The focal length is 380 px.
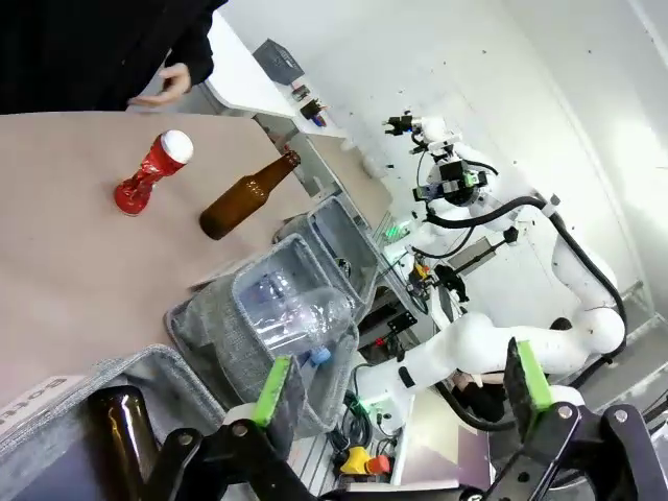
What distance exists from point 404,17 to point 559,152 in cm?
170.3

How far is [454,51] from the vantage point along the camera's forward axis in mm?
2684

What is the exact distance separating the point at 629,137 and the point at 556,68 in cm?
80.7

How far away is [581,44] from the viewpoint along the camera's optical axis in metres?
2.15

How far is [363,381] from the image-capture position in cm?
95.6

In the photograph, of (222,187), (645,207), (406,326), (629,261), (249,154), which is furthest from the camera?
(629,261)

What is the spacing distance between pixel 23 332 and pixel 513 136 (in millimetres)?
3189

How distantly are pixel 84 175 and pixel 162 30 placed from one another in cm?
31.5

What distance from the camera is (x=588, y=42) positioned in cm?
210.9

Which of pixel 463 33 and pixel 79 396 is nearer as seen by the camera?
pixel 79 396

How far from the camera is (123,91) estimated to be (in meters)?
0.59

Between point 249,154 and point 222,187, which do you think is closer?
point 222,187

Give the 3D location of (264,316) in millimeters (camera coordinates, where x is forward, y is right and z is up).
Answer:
(574, -107, -94)

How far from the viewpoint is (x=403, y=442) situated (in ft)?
3.01

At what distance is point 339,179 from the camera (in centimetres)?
185.2

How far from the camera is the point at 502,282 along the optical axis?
10.887ft

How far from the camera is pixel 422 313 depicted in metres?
2.00

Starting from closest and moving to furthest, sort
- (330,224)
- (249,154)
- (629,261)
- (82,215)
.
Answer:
(82,215)
(249,154)
(330,224)
(629,261)

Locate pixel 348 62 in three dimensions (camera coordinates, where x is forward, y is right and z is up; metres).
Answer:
(2.923, 0.120, 1.644)

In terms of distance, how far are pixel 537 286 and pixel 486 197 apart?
9.665ft

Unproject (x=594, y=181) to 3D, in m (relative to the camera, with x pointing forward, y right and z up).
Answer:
(2.576, 2.158, 0.622)

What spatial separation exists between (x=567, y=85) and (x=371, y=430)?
2.95m

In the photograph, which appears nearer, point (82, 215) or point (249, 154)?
point (82, 215)
